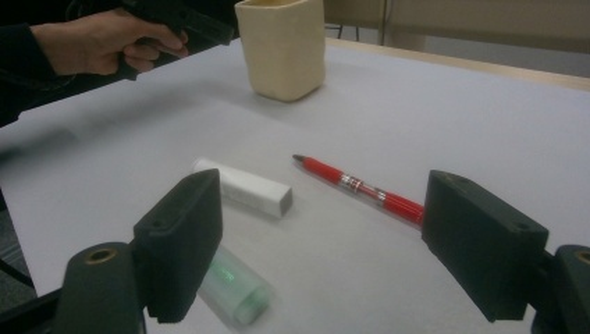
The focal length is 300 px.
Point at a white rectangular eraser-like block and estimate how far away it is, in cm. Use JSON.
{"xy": [242, 187], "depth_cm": 23.7}
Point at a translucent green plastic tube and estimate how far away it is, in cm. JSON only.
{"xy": [233, 285], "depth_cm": 17.3}
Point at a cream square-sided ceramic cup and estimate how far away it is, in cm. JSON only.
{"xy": [283, 45], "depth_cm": 33.5}
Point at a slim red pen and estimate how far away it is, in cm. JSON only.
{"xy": [361, 189], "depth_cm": 23.7}
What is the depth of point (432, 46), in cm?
162.9
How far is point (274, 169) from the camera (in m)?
0.28
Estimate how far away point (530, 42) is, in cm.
135.9
